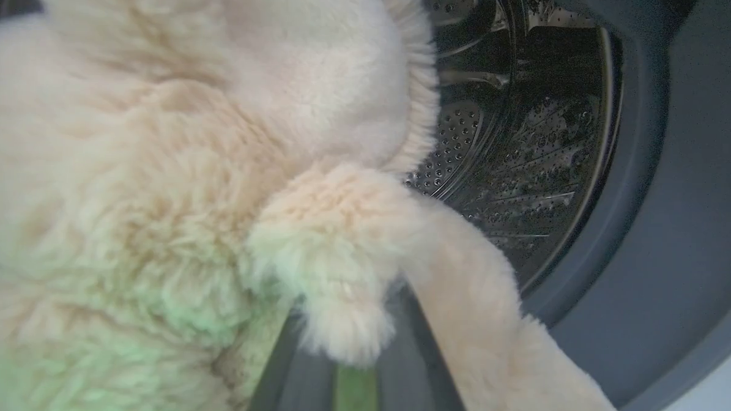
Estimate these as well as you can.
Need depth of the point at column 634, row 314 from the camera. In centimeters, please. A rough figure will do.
~13 centimeters

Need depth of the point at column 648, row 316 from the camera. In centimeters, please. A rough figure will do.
~12 centimeters

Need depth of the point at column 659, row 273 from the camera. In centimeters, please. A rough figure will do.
~12 centimeters

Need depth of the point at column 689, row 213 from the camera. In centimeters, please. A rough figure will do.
~11 centimeters

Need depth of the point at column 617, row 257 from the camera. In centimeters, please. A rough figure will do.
~14 centimeters

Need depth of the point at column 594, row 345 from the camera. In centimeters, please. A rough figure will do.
~14 centimeters

